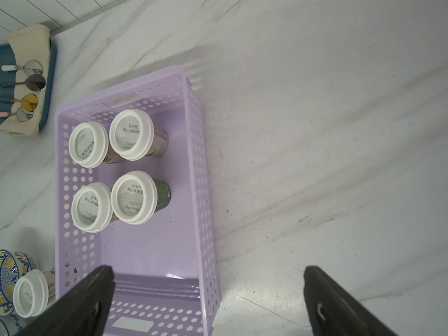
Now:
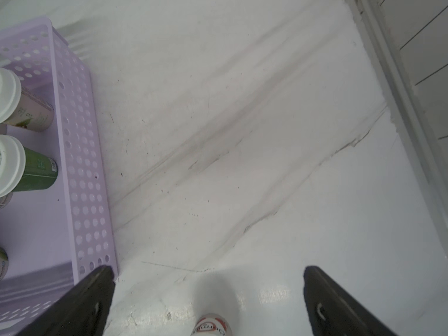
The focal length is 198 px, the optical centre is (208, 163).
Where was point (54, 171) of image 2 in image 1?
[168, 197]
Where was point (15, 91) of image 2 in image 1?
[150, 133]
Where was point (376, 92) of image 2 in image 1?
out of view
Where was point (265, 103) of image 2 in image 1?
[404, 165]
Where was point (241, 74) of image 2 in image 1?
[376, 125]
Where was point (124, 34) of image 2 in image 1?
[238, 66]
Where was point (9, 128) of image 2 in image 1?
hidden
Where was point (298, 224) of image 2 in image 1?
[429, 317]
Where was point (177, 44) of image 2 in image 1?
[297, 80]
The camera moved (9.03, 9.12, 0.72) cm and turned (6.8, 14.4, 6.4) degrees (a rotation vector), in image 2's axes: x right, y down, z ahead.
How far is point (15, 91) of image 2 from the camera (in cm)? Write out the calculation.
Match in image 1: (150, 133)
Lens distortion: small
Corrected for the turn = (150, 133) rotated by (-6.8, -14.4, -6.4) degrees = (89, 165)
Parallax in x = 89 - 15 = 74 px
Pixels from centre = 89 - 208 = -119 px
Depth = (focal length * move right - pixels from centre * move ahead) / parallax = (198 * 9.03 - (-119) * 0.72) / 74 = (1787.94 - (-85.68)) / 74 = 1873.62 / 74 = 25.3 cm
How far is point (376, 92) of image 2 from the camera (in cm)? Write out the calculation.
Match in image 1: out of view, so can't triangulate
Depth ~ 26.6 cm
